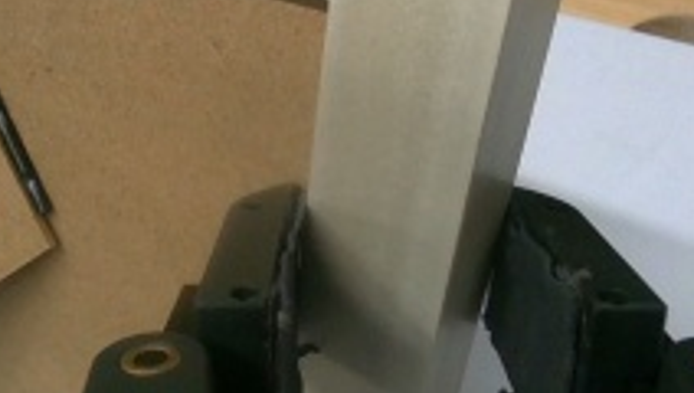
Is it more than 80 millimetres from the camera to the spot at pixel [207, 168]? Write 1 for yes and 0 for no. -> 1
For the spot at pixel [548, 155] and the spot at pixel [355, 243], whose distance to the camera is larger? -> The spot at pixel [548, 155].
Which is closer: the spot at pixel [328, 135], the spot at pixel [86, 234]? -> The spot at pixel [328, 135].
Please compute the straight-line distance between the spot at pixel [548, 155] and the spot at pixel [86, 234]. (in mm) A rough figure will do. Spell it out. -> One hundred seventy-six millimetres.
